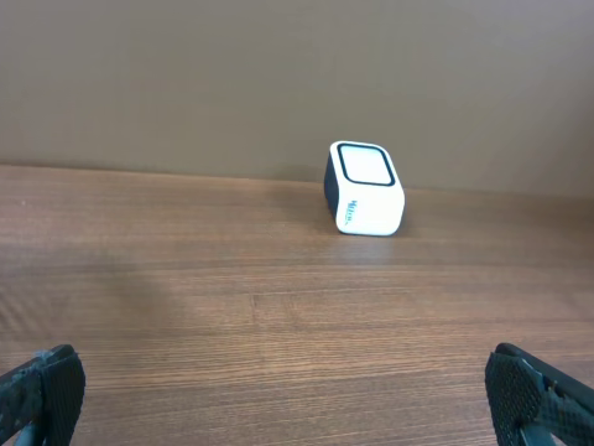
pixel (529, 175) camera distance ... 29.7in
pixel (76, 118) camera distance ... 21.5in
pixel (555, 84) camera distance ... 26.2in
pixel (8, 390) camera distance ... 2.7in
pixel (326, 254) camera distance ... 18.9in
